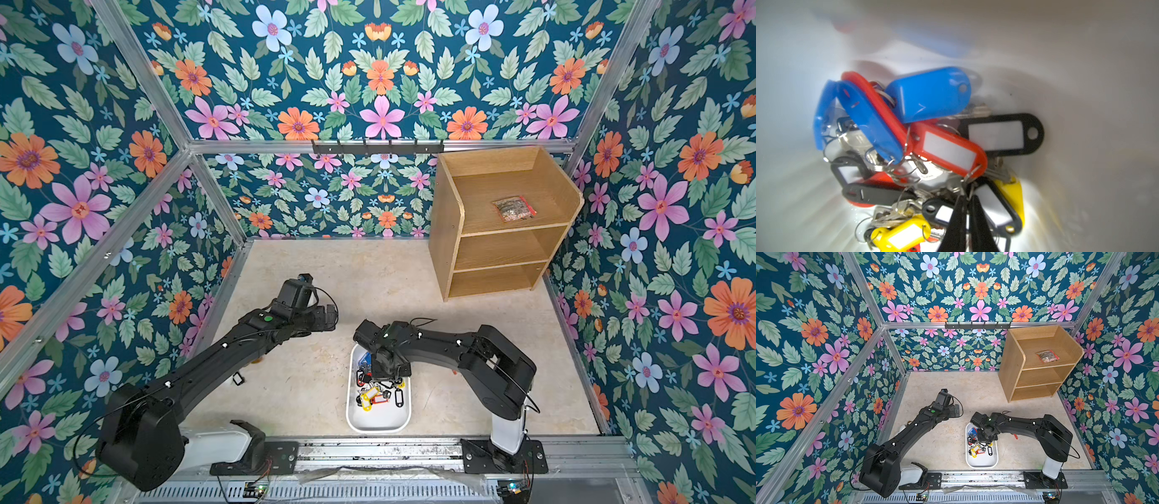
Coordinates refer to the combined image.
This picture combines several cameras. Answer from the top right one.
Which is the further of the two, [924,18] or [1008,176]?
[1008,176]

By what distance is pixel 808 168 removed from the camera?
0.084 metres

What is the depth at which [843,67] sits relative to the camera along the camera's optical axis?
8.0cm

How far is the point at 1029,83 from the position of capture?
0.075 meters

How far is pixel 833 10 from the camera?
0.232 ft

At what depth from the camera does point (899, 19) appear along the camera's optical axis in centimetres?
7.0

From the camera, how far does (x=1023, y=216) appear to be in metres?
0.096

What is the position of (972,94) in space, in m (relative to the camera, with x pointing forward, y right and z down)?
(0.079, 0.006, -0.015)

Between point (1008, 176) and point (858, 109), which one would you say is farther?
point (1008, 176)

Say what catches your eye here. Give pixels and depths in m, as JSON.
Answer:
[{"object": "red tag", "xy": [948, 150], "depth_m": 0.081}]

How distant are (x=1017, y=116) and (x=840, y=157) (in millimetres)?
115

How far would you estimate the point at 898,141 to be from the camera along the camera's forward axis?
0.075m

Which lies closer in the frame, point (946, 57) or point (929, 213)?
point (946, 57)

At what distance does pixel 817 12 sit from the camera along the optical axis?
0.071m

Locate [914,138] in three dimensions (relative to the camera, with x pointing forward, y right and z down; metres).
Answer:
(0.080, -0.027, 0.008)

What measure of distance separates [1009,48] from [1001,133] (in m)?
0.042

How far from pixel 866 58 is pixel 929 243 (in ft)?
0.459
